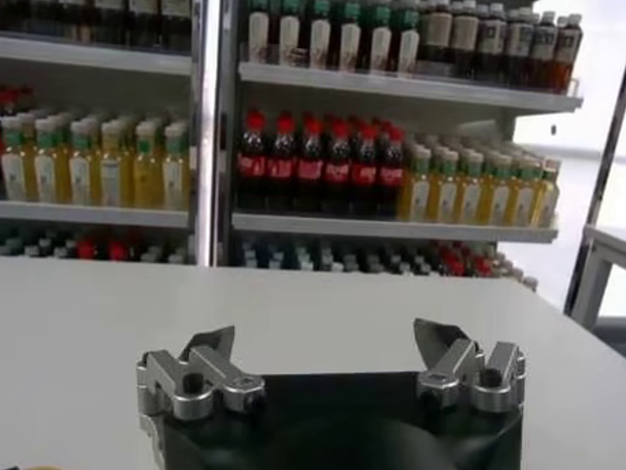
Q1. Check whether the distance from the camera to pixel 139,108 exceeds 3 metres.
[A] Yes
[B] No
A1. [B]

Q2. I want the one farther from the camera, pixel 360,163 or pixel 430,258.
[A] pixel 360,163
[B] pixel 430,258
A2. [B]

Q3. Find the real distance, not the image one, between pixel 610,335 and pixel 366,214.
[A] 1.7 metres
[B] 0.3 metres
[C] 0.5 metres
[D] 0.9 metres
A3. [A]

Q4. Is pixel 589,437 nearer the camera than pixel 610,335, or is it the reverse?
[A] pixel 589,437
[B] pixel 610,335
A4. [A]

